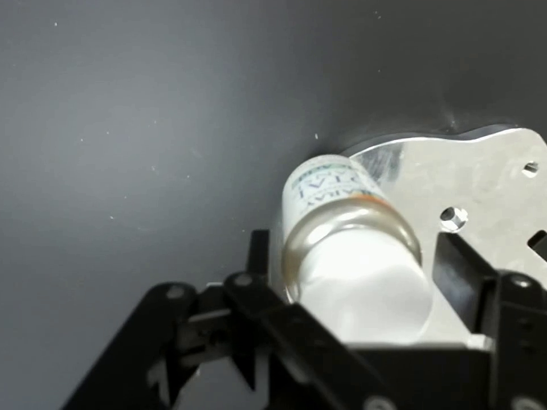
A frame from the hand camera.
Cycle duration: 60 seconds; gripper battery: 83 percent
What's the range from the camera to the spot at (x=309, y=37) in centimetres? Leave out the unit. 21.7
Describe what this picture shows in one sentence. A small white container with a printed label and a metallic band sits between black gripper fingers, beside a silver metal plate with holes on a dark surface.
How far is the bottle at (x=363, y=285) from me, looking through this camera in centimetres? Leave out the unit. 13.7
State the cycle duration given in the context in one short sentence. The cycle duration is 60 seconds.
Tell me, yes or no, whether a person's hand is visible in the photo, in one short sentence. No, there is no person's hand visible.
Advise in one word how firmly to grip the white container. Gently
